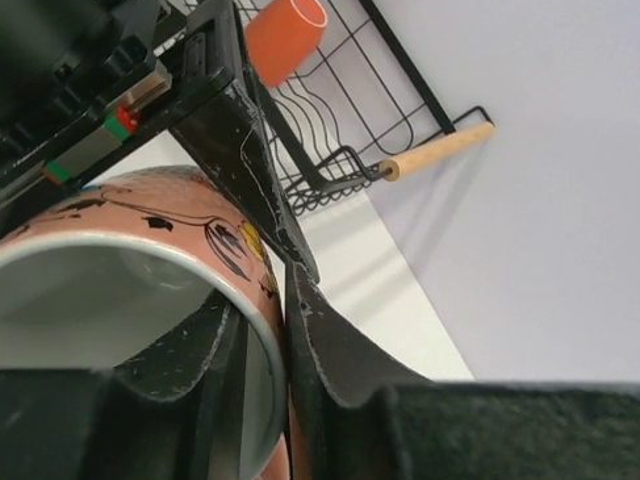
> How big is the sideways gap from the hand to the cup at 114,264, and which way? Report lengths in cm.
Left by 5.4 cm
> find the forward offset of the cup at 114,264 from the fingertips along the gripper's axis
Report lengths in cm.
2.1 cm
